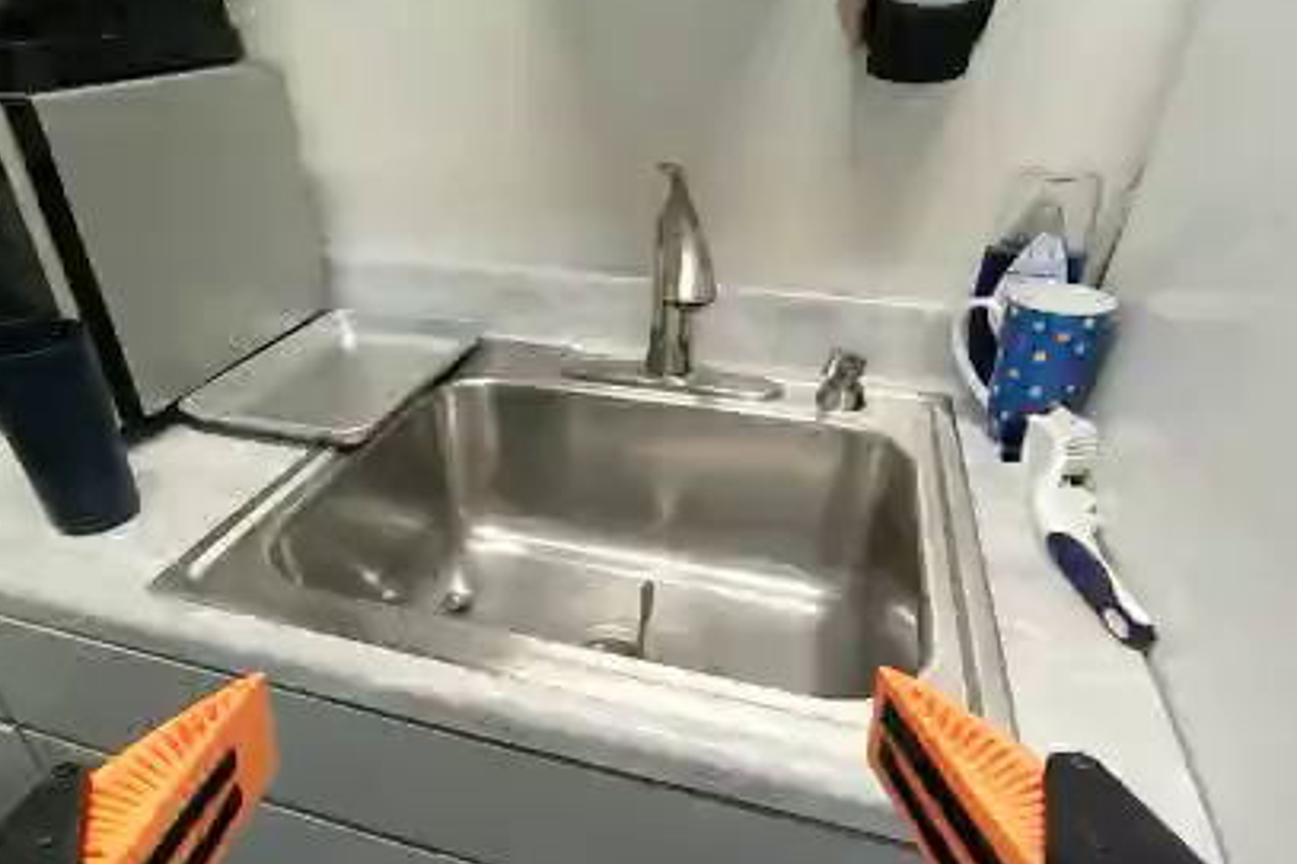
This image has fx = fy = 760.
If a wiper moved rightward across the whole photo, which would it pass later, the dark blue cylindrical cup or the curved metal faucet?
the curved metal faucet
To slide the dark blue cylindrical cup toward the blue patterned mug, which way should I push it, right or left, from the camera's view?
right
